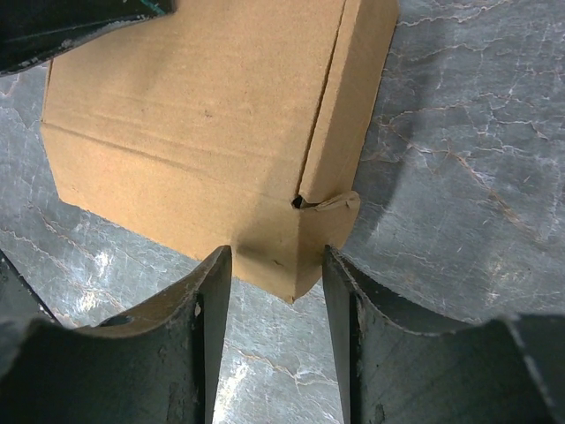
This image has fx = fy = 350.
Work out how far the surface at 383,132 is from the surface at 319,110.
A) 3 cm
B) 2 cm
C) 5 cm
D) 10 cm
Answer: C
Tell me how far into the scene the surface at 383,132 sits, measured from the camera.
A) 34 cm
B) 4 cm
C) 16 cm
D) 8 cm
Answer: C
What distance is the surface at 385,185 from the camera at?
A) 53 cm
B) 95 cm
C) 16 cm
D) 29 cm
Answer: C
